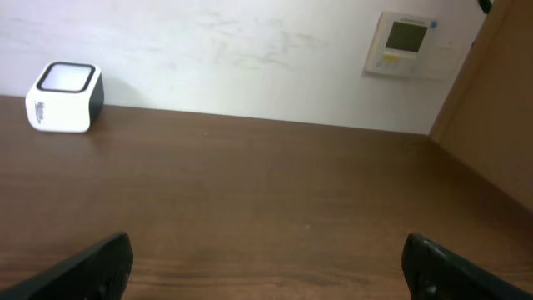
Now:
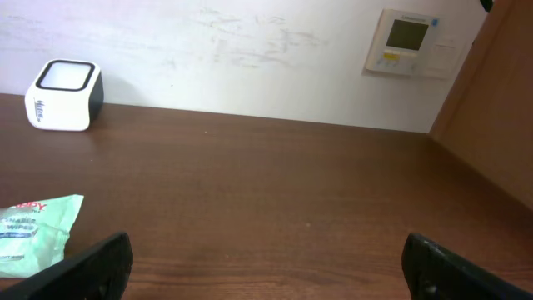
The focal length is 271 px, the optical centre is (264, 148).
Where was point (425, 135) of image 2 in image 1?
[424, 136]
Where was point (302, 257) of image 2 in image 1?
[302, 258]
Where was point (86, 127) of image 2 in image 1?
[86, 128]
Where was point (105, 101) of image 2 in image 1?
[105, 102]
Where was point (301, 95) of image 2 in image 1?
[300, 96]
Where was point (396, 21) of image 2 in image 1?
[395, 23]
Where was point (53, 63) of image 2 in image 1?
[54, 65]
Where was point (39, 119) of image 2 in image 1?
[40, 121]
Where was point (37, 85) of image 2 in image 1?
[38, 87]
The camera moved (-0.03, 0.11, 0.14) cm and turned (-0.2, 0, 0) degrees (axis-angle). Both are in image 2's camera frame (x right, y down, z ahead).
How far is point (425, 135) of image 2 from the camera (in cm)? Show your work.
Match in image 1: (424, 136)
Lens distortion: small
Corrected for the turn = (424, 136) rotated by (0.2, 0, 0) degrees = (424, 135)
Parallax in x = 424 - 425 = -1 px, too small to triangulate
Depth by eye ≈ 73.3 cm
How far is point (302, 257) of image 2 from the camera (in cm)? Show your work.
Match in image 1: (302, 258)
Lens distortion: small
Corrected for the turn = (302, 258) rotated by (0.2, 0, 0) degrees = (302, 257)
Parallax in x = 302 - 302 = 0 px, too small to triangulate
Depth by eye ≈ 30.7 cm
